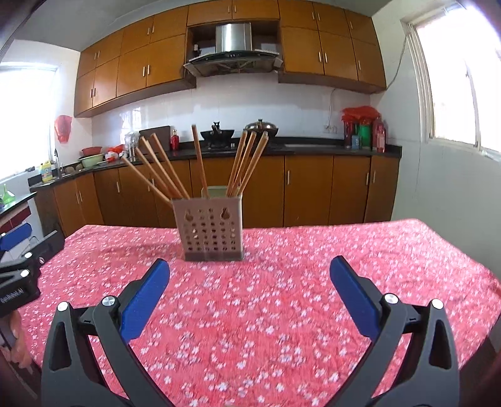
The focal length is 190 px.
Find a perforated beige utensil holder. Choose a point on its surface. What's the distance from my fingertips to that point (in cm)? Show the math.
Where the fingertips would meet: pixel (251, 256), depth ~ 12.9 cm
Perforated beige utensil holder: pixel (209, 225), depth ~ 35.8 cm
Ahead = object depth - fingertip depth = 35.8 - 12.9 = 22.9 cm
Right of the fingertips ~ -7.7 cm
Down from the fingertips ~ 0.5 cm
Straight-line distance = sqrt(ahead**2 + right**2 + down**2) = sqrt(22.9**2 + (-7.7)**2 + 0.5**2) = 24.2 cm
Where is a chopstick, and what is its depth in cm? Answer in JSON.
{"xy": [204, 188], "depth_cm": 39.1}
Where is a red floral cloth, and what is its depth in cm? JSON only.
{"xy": [261, 329], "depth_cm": 22.7}
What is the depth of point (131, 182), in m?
1.53
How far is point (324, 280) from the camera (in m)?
0.32
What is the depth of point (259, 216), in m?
1.63
